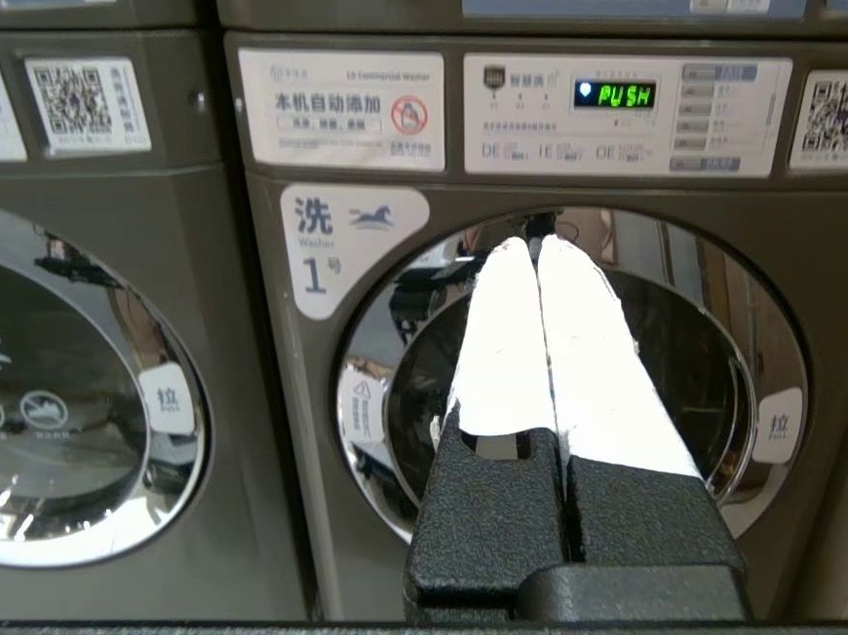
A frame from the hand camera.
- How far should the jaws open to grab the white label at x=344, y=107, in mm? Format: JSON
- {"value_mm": 102}
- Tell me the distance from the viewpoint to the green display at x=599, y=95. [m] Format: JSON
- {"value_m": 0.552}
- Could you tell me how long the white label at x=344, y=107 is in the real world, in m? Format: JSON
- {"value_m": 0.186}
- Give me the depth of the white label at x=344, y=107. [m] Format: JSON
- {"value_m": 0.575}
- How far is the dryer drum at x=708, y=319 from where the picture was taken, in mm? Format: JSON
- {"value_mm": 662}
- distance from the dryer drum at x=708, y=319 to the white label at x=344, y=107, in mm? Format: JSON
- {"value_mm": 418}
